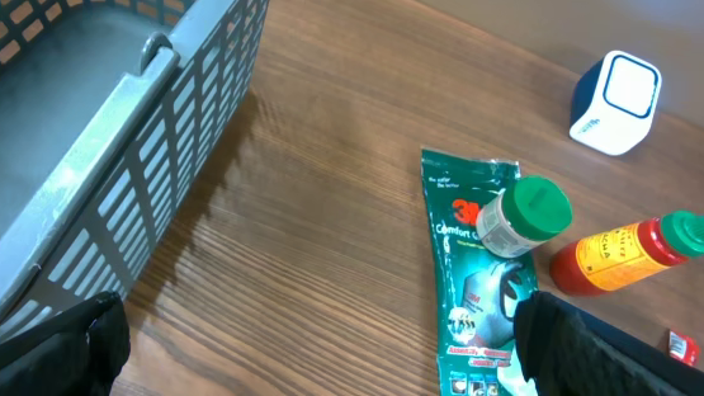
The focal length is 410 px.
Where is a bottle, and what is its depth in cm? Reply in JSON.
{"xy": [612, 258], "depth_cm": 41.3}
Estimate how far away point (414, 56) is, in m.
0.626
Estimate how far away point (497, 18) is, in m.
0.672
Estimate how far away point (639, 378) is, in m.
0.062
